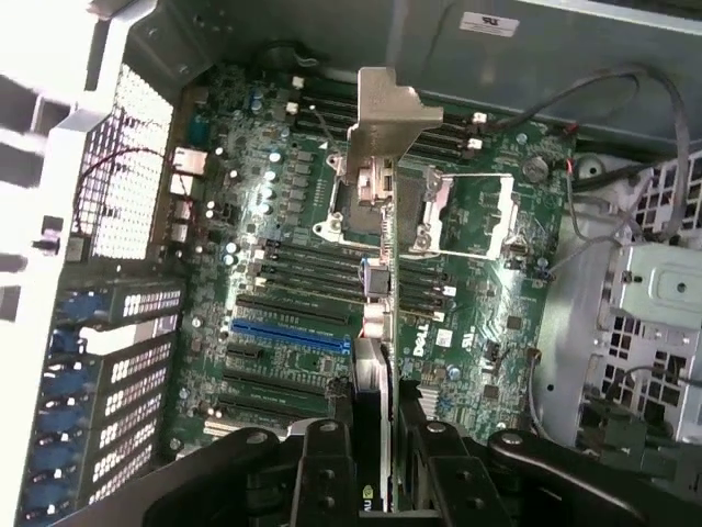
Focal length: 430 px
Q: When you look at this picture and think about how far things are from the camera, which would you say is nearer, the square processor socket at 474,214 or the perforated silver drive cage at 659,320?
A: The perforated silver drive cage is the nearer one.
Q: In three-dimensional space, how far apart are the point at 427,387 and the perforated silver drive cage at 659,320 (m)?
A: Straight line: 0.164 meters.
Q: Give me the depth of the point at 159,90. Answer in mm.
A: Around 283 millimeters.
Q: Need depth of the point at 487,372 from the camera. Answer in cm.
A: It's 34.1 centimeters away.
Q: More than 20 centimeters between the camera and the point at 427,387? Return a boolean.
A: true
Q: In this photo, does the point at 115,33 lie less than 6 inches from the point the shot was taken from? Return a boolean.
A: false
